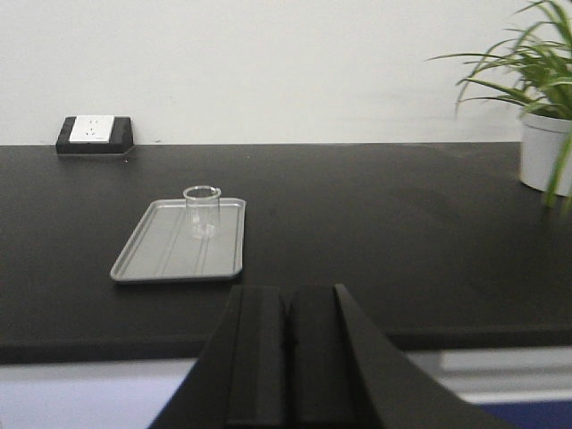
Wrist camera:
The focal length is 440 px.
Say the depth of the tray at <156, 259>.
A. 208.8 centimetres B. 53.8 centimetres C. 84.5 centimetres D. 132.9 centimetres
B.
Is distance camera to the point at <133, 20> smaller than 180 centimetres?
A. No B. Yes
B.
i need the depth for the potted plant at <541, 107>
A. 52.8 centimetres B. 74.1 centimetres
B.
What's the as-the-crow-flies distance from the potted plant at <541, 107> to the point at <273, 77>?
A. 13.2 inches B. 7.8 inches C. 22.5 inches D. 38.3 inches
C.
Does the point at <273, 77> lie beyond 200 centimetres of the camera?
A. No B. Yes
A.
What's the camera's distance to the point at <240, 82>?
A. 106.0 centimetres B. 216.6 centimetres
A.
